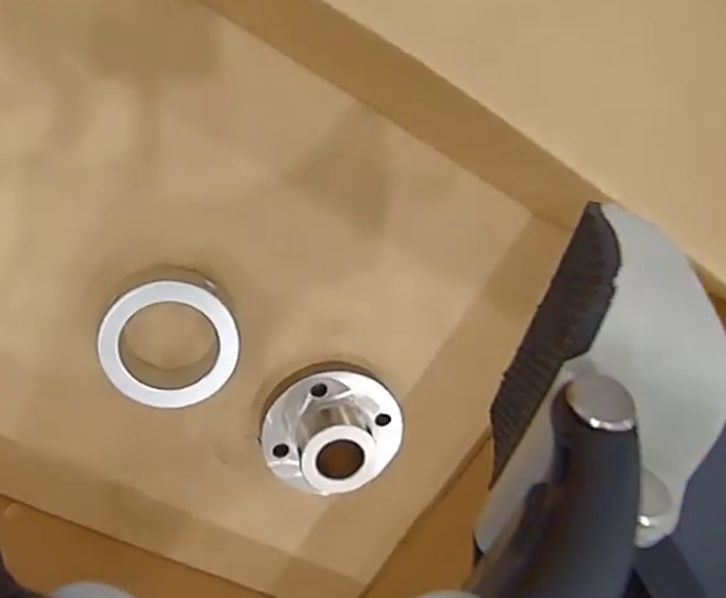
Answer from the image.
The flanged hub at (312, 414) — depth? 24.3 cm
Find the depth of the surface at (451, 50). 15.1 cm
Let me know the depth of the surface at (703, 378). 9.4 cm
Which is the far one, the surface at (331, 429) or the surface at (660, 166)? the surface at (331, 429)
